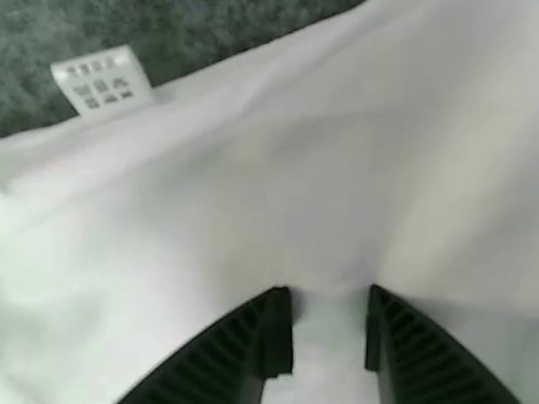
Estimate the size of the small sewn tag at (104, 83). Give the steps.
Actual span: about 1.9 cm
Edges: (65, 94), (144, 74)
Span in the image = sqrt((144 - 65)^2 + (94 - 74)^2) = 81 px
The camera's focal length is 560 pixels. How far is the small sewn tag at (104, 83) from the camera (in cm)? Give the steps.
Depth = focal length * actual span / span in the image = 560 * 1.9 / 81 = 13.1 cm
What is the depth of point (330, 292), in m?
0.147
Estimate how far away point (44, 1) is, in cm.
13.9
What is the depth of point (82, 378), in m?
0.147
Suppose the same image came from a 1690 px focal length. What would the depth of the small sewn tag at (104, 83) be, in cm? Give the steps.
Depth = focal length * actual span / span in the image = 1690 * 1.9 / 81 = 39.6 cm
